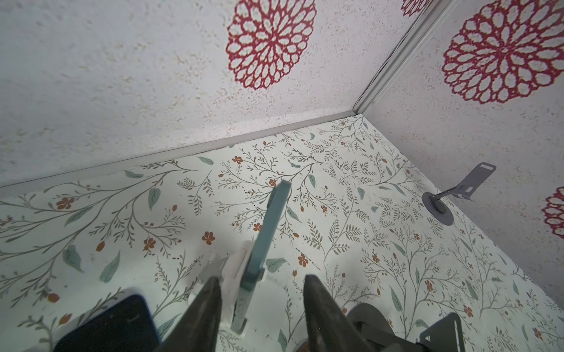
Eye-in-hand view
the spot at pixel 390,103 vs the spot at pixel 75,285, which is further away the spot at pixel 390,103
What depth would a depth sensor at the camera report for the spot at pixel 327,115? 0.616m
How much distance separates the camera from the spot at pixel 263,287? 0.250m
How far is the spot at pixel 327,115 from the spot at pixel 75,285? 0.633m
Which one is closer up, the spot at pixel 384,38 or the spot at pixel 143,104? the spot at pixel 143,104
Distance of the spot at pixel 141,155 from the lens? 0.329m
